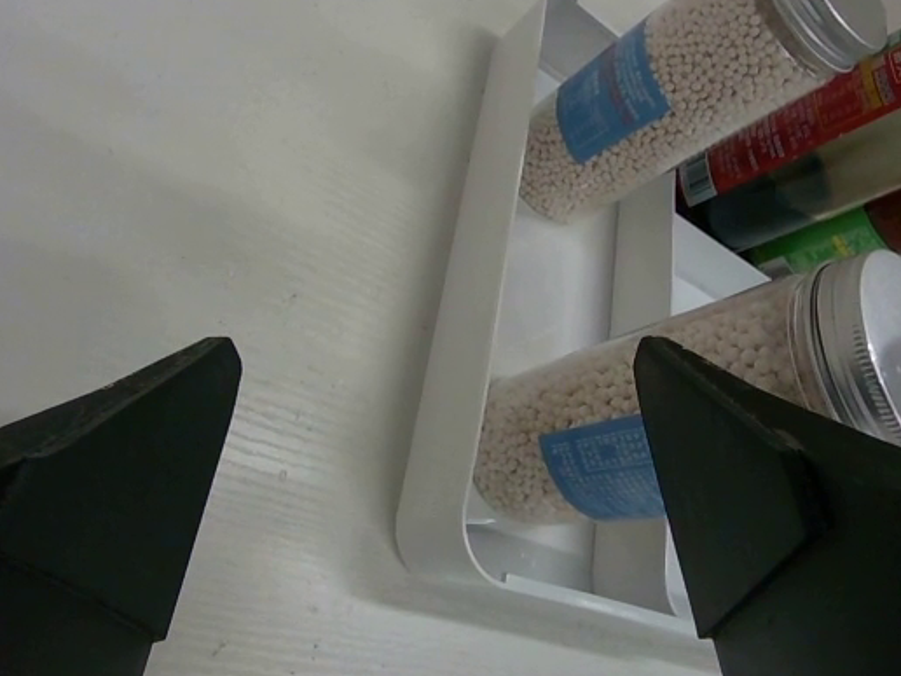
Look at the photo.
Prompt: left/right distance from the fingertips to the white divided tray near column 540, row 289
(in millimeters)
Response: Roughly 44 mm to the right for the white divided tray near column 540, row 289.

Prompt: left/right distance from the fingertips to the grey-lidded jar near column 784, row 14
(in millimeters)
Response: Roughly 111 mm to the right for the grey-lidded jar near column 784, row 14.

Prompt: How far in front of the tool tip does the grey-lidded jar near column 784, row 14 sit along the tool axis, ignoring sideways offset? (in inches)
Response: About 4.8 in along the axis.

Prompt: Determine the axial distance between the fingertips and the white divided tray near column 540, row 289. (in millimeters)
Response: The white divided tray near column 540, row 289 is 113 mm ahead.

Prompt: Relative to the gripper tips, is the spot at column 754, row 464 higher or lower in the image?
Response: In the image, the spot at column 754, row 464 appears lower than the gripper tips.

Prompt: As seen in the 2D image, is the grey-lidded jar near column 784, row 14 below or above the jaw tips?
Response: The grey-lidded jar near column 784, row 14 appears above the jaw tips in the 2D image.

